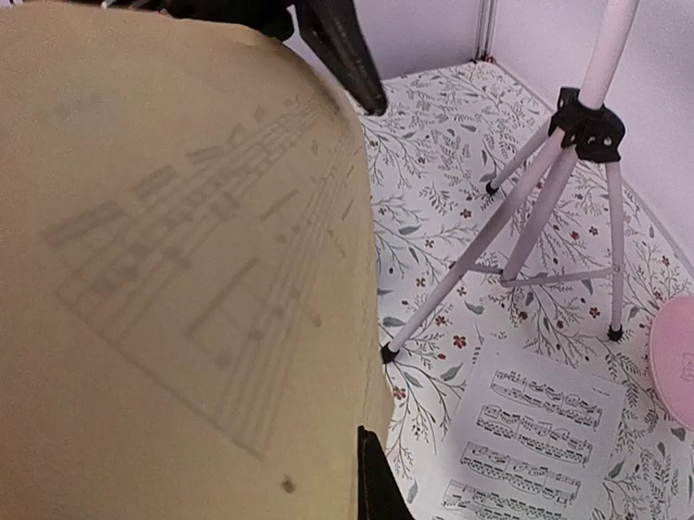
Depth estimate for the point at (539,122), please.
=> About 63.3 centimeters
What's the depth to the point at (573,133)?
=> About 21.4 centimeters
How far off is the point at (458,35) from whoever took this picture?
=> About 76.5 centimeters
